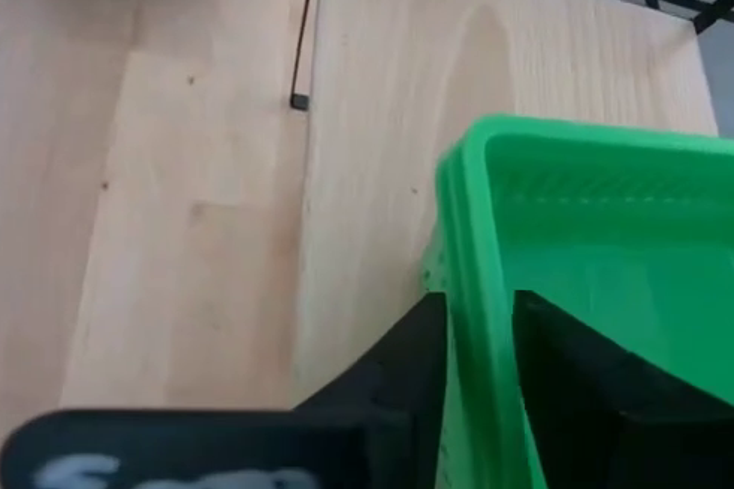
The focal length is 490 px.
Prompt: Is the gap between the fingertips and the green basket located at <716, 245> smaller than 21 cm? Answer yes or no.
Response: yes

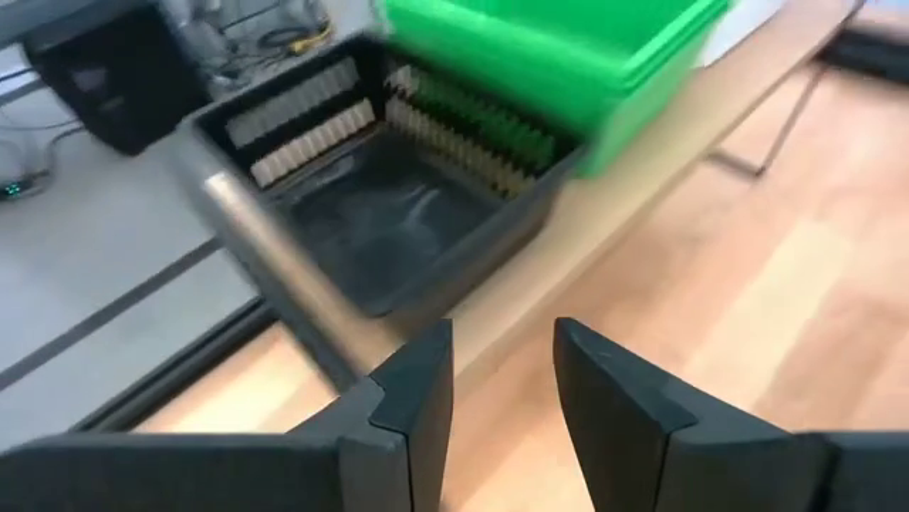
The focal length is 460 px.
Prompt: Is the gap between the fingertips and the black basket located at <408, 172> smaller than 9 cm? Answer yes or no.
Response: no

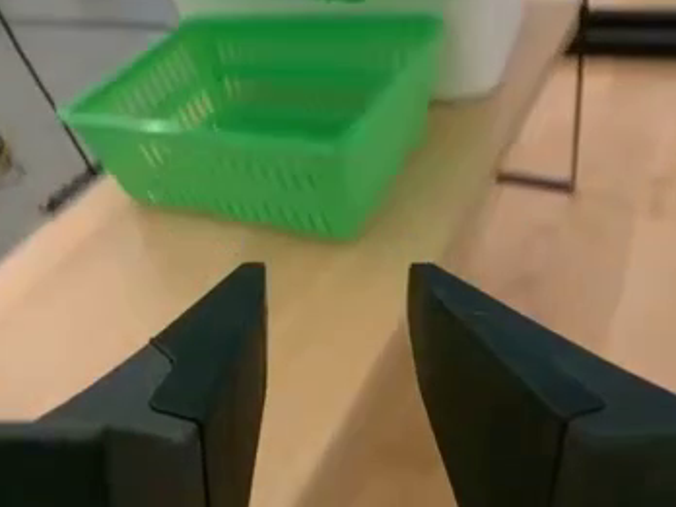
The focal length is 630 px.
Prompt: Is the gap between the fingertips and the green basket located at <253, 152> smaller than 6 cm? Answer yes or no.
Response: no

